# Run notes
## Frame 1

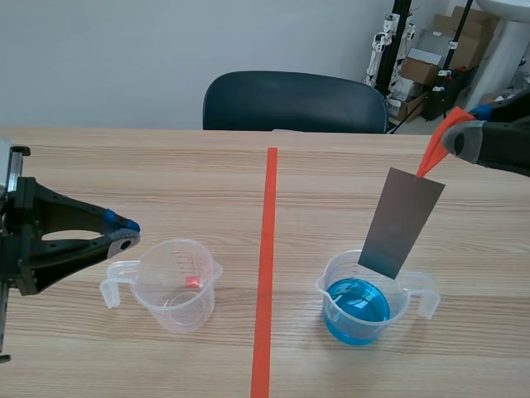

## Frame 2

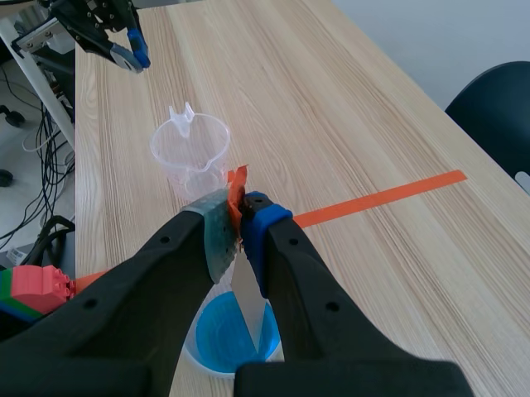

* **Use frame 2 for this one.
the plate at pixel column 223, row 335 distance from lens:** 32.3 centimeters
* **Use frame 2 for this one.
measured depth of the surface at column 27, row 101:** 170.0 centimeters
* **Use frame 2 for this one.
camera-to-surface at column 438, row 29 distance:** 87.3 centimeters
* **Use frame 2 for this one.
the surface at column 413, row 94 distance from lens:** 57.7 centimeters
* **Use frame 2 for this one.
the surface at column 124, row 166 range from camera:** 47.3 centimeters
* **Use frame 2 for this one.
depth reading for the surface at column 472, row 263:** 38.7 centimeters
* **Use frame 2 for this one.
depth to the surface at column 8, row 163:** 145.2 centimeters
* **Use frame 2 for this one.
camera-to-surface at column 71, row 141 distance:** 108.9 centimeters
